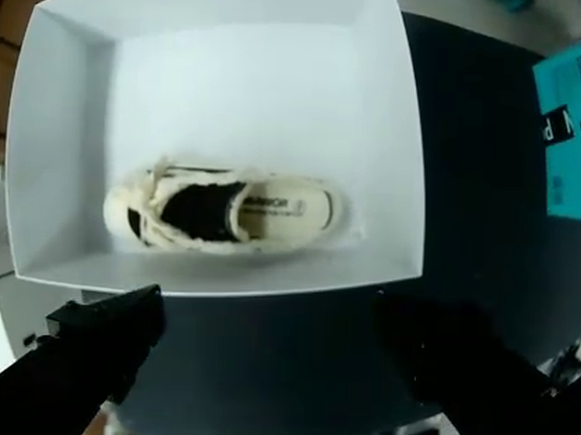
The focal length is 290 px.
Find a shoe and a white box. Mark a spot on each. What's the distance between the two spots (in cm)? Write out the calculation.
Shoe: at (221, 212), depth ≈ 27.7 cm
White box: at (264, 60), depth ≈ 33.9 cm
Gap in the image plane ≈ 18.6 cm
Depth gap = 33.9 - 27.7 = 6.2 cm
Distance = sqrt(gap in the image plane^2 + depth gap^2) = sqrt(18.6^2 + 6.2^2) = 19.6 cm
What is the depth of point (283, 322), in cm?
34.5
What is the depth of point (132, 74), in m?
0.34
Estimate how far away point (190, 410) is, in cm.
34.6
